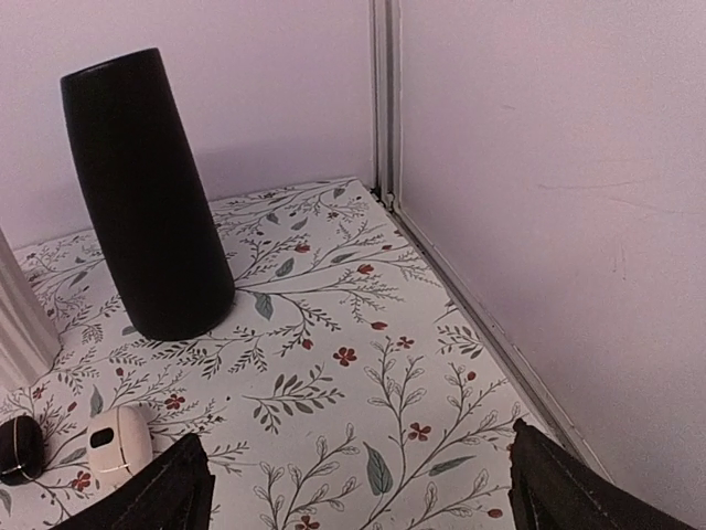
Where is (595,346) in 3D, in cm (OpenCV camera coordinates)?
(16.9, 5.8, 22.3)

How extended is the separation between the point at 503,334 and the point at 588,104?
8.44 inches

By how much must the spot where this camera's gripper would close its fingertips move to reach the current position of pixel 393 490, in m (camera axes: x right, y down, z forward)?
(0.020, 0.073, 0.087)

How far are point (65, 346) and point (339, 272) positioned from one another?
27.2cm

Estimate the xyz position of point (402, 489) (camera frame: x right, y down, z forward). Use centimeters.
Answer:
(2.6, 12.5, 18.1)

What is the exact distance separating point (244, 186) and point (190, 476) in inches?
18.29

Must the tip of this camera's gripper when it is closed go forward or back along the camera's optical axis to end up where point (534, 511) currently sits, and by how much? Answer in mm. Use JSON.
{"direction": "back", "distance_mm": 19}

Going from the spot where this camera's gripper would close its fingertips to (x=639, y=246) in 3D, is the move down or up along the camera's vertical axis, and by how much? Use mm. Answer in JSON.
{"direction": "up", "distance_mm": 62}

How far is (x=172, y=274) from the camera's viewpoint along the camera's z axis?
0.806 feet

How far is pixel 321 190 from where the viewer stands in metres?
0.494

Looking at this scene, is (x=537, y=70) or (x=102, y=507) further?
(x=537, y=70)

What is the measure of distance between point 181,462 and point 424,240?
41.7 cm

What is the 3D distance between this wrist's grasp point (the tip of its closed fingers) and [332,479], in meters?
0.118

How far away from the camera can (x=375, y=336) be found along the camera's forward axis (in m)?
0.280

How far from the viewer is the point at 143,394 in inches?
9.22

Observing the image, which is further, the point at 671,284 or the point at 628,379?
the point at 628,379

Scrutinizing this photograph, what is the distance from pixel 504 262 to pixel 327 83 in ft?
1.042

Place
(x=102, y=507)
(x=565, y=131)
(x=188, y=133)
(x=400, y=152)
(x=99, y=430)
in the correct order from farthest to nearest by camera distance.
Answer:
(x=400, y=152), (x=188, y=133), (x=565, y=131), (x=99, y=430), (x=102, y=507)

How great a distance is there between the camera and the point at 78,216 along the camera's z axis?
0.439m

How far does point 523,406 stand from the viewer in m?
0.217

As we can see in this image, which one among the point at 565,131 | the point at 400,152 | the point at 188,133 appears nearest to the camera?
the point at 565,131

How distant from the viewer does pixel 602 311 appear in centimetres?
21.3

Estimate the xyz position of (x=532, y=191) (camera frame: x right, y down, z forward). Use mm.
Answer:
(137, -55, 265)

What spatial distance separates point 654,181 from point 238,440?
285 millimetres

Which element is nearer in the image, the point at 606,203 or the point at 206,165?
the point at 606,203

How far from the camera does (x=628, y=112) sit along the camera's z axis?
0.160m

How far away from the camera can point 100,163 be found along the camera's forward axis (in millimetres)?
195
